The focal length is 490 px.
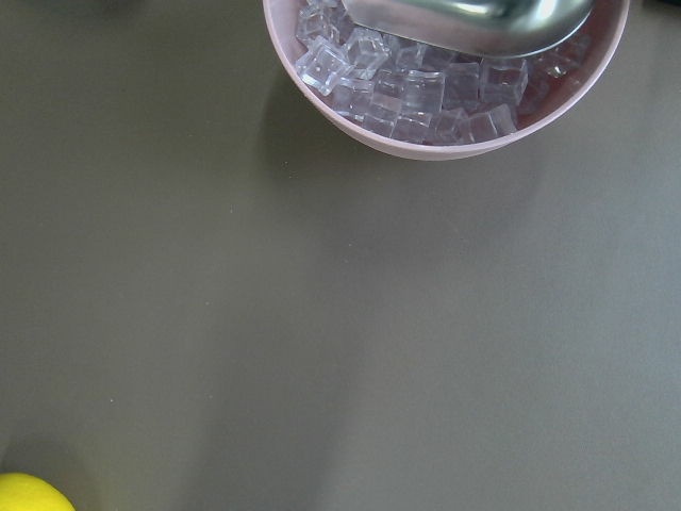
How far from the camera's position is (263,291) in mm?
350

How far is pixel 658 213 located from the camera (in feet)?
1.114

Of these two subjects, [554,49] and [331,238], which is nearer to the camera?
[554,49]

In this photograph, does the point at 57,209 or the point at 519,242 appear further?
the point at 57,209

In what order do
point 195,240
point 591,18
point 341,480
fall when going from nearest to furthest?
point 591,18
point 341,480
point 195,240

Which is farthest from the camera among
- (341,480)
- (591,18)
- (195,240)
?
(195,240)

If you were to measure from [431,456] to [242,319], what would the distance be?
15.9 centimetres

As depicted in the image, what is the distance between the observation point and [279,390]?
34.1 cm

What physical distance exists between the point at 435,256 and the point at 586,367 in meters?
0.125

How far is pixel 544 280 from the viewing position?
1.111 ft

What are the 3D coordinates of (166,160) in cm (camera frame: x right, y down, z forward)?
(-13.1, -7.0, 36.7)

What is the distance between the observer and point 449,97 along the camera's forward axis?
296 millimetres

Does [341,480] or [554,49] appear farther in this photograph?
[341,480]

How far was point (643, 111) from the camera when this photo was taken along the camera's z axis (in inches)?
13.76

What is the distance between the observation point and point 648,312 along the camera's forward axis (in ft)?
1.088

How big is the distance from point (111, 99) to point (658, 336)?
42.8 centimetres

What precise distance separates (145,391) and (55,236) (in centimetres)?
13.3

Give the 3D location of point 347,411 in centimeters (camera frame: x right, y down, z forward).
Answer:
(0.4, 10.8, 33.6)

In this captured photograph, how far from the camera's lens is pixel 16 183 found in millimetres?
372

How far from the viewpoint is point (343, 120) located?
0.865ft

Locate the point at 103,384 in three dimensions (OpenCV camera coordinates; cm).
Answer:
(-16.9, 9.3, 34.8)

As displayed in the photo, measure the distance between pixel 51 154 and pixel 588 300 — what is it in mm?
405

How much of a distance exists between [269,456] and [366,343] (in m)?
0.101
